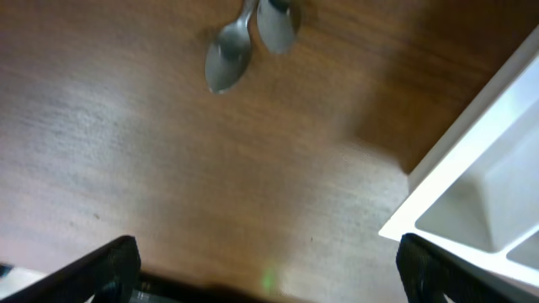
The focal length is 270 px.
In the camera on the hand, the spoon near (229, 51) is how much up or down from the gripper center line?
I'd say 5 cm up.
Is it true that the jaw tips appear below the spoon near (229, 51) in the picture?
Yes.
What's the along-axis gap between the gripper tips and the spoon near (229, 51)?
11 cm ahead.
